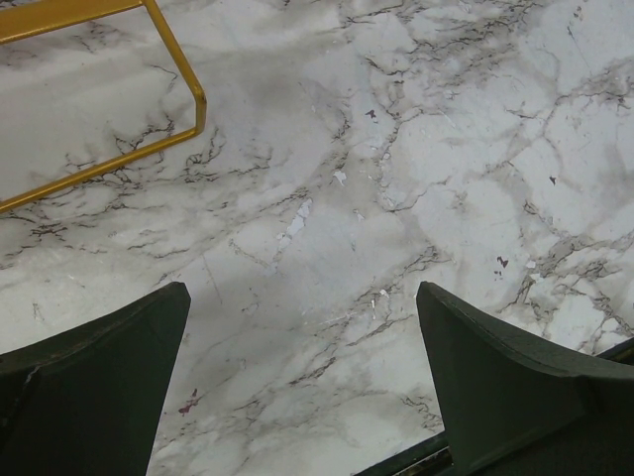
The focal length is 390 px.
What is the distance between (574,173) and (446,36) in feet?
0.475

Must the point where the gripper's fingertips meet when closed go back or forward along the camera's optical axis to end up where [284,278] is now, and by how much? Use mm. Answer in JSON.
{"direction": "forward", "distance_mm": 76}

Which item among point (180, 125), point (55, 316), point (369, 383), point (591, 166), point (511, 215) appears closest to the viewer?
point (55, 316)

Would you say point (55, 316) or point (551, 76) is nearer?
point (55, 316)

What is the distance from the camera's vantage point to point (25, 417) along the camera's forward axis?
6.7 centimetres

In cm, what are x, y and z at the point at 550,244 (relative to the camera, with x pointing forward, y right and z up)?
(28.7, 17.2, -0.1)

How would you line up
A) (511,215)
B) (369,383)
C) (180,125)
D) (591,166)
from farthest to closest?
(591,166)
(511,215)
(369,383)
(180,125)

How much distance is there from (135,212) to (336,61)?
15.0cm

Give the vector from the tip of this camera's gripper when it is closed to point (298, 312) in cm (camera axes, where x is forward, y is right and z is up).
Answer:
(7.8, -0.6, -2.2)

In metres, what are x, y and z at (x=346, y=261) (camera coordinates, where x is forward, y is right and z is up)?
(0.238, 0.016, -0.011)

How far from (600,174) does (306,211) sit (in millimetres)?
248

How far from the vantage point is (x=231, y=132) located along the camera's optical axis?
0.723ft

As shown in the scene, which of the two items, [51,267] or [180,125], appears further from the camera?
[180,125]

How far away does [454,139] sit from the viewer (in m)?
0.266

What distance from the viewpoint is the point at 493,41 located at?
282 millimetres

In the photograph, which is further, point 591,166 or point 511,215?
point 591,166

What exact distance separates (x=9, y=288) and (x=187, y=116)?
123mm

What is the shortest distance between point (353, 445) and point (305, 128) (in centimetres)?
19.3

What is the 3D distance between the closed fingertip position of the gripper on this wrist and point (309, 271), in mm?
81

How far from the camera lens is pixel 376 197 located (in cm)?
24.6

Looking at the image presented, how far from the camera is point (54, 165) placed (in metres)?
0.193

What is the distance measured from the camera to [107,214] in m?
0.199

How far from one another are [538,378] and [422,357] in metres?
0.189

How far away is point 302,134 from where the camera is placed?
0.765 feet

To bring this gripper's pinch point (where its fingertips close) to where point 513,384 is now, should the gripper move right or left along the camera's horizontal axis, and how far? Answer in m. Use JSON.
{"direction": "right", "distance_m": 0.046}

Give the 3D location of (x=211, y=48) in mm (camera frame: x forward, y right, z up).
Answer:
(220, -62, 111)

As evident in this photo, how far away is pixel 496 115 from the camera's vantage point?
0.279 m
